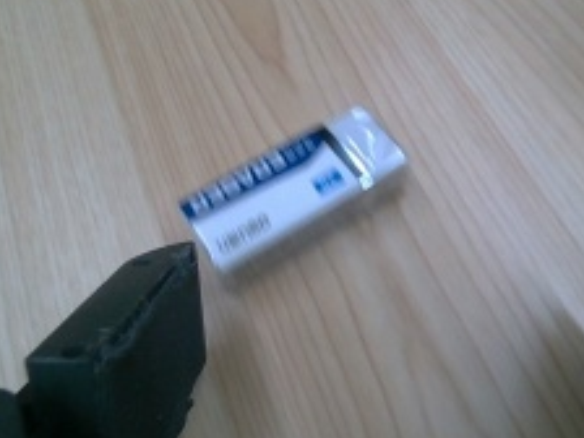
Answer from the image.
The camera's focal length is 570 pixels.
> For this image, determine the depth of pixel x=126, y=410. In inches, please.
about 2.5 inches
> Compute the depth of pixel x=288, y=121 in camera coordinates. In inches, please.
about 5.1 inches
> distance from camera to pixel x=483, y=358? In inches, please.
about 3.9 inches
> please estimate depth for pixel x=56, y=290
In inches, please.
about 4.5 inches
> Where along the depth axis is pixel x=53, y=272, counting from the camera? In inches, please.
about 4.6 inches
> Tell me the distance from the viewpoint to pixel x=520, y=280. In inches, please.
about 4.2 inches
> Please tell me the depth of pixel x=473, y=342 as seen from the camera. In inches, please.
about 4.0 inches
